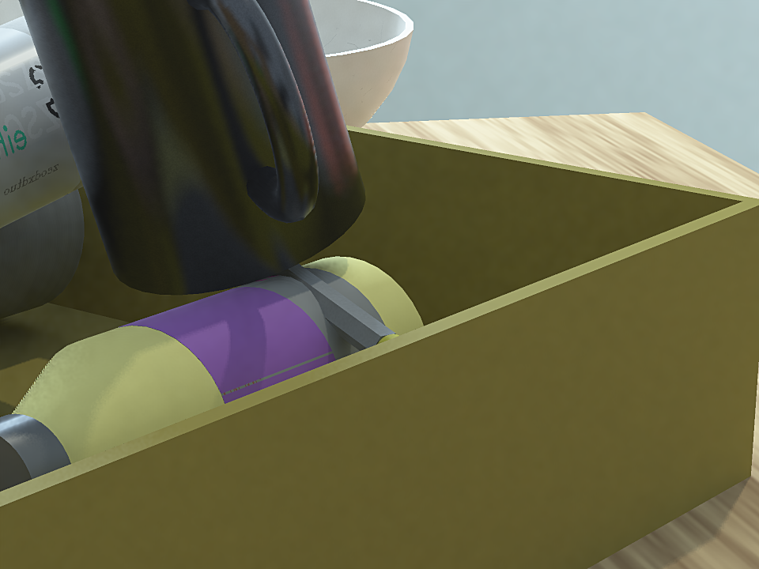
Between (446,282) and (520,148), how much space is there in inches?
13.32

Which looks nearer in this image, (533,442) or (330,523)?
(330,523)

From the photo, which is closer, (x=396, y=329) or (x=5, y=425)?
(x=5, y=425)

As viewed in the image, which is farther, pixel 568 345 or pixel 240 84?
pixel 240 84

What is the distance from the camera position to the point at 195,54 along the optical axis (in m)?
0.649

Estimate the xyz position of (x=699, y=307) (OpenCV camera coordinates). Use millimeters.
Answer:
(79, 6, 668)

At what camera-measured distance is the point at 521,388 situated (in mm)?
603

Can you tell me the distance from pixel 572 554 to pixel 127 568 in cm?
16.9

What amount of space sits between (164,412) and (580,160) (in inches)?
18.56

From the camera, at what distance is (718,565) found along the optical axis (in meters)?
0.649

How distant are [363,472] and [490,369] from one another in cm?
4.9

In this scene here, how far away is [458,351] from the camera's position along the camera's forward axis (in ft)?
1.895

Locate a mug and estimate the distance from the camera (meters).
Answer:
(200,135), 0.658 meters

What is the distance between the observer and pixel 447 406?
57.8 centimetres

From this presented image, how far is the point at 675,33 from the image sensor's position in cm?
395.7

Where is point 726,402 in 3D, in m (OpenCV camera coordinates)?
(0.089, 0.030, 0.691)

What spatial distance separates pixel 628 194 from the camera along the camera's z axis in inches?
27.90

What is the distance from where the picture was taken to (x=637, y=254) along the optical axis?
2.089 ft
